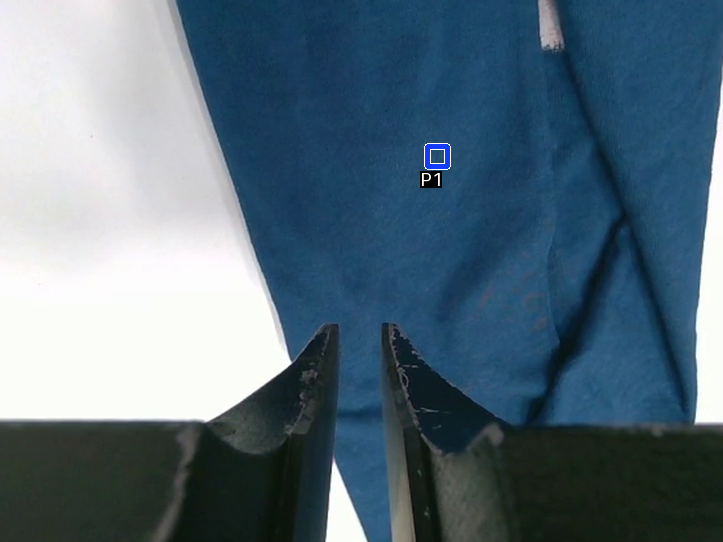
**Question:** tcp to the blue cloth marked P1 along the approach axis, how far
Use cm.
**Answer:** 7.1 cm

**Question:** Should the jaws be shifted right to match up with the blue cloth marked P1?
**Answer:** Yes

